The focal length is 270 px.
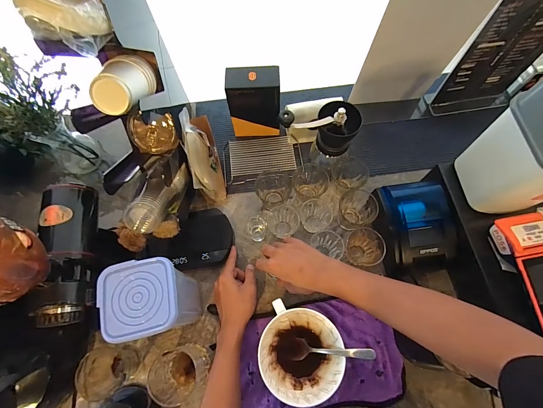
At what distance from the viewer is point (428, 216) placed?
539 millimetres

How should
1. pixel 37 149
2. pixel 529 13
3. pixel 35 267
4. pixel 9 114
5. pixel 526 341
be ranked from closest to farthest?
pixel 526 341
pixel 35 267
pixel 9 114
pixel 529 13
pixel 37 149

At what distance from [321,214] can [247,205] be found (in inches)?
6.77

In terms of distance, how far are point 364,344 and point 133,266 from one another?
1.437 ft

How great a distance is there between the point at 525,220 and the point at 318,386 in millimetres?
431

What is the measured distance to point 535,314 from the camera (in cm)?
42.0

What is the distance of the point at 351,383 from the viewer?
1.618 feet

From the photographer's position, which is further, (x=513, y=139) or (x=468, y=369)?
(x=513, y=139)

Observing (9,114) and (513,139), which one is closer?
(513,139)

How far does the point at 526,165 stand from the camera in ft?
1.250

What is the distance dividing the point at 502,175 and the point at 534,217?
0.342ft

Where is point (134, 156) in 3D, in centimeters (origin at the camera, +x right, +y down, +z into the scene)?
(-28.3, -9.9, 55.8)

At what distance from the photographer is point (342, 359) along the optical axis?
35.7 cm

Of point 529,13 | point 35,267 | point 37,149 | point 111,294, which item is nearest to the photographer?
point 35,267

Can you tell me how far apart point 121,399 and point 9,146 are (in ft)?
1.979

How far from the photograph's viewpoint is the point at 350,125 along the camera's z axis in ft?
1.839

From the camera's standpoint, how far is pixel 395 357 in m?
0.508

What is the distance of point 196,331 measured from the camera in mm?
540

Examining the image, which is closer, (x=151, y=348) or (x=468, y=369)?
(x=468, y=369)

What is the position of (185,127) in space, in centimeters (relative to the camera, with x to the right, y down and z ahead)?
(-17.1, -15.2, 53.7)

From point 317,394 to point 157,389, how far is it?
0.934 ft

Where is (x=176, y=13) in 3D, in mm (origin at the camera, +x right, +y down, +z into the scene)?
(-291, -582, 827)

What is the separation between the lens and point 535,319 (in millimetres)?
420
